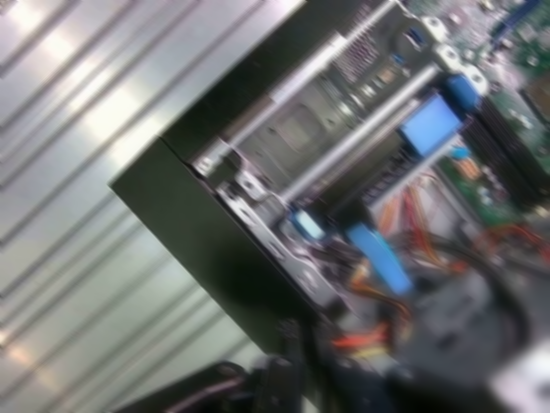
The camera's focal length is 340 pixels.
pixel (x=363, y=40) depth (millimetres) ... 229
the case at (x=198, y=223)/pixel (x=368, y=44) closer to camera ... case at (x=198, y=223)
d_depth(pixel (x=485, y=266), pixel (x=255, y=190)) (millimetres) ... 88
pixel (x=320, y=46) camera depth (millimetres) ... 159
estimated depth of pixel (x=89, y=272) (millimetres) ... 351
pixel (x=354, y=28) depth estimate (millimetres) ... 163
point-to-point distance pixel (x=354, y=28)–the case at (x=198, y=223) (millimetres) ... 121
